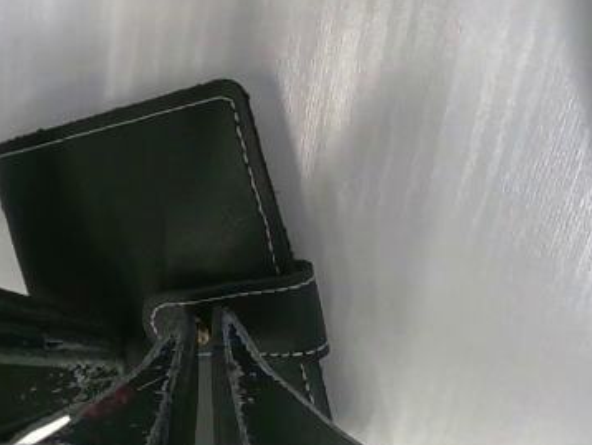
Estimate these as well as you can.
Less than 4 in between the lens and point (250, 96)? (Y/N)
N

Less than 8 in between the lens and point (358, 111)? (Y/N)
Y

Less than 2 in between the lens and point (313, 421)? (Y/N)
N

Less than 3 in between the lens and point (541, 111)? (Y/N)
N

